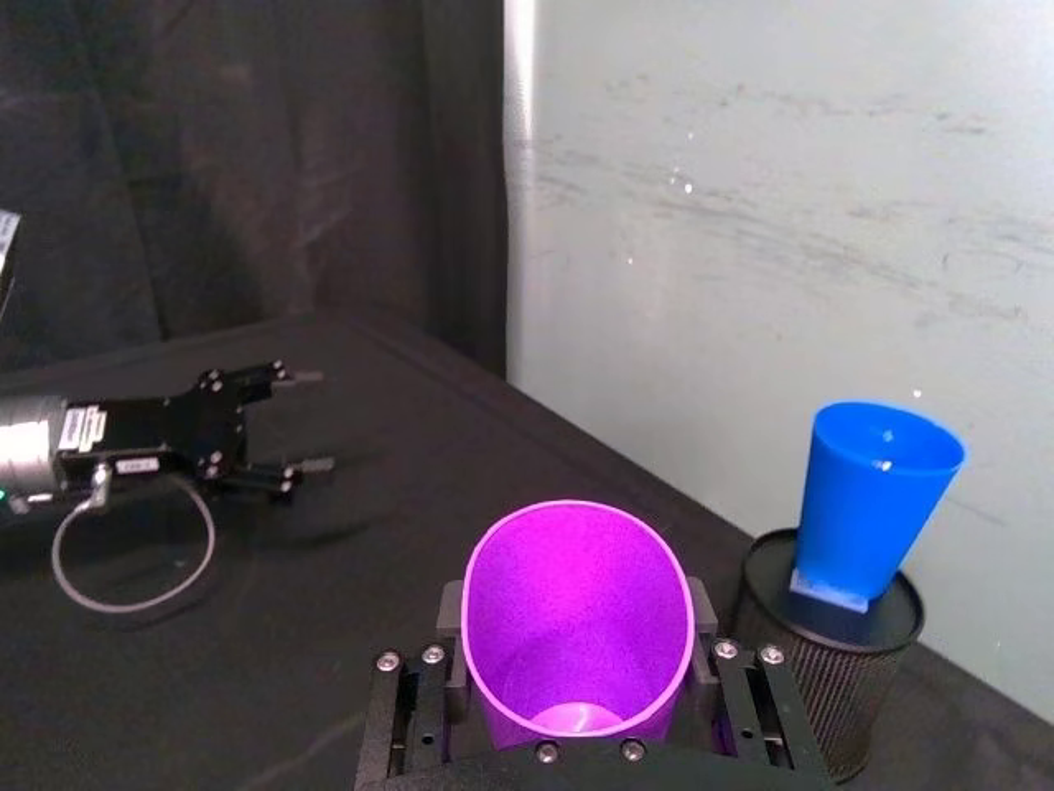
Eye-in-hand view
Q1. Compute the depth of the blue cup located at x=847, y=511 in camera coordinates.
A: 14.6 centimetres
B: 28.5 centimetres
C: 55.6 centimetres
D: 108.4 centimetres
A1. B: 28.5 centimetres

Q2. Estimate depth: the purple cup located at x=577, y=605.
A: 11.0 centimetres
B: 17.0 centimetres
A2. B: 17.0 centimetres

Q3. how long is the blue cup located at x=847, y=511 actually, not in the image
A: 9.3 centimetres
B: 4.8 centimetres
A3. A: 9.3 centimetres

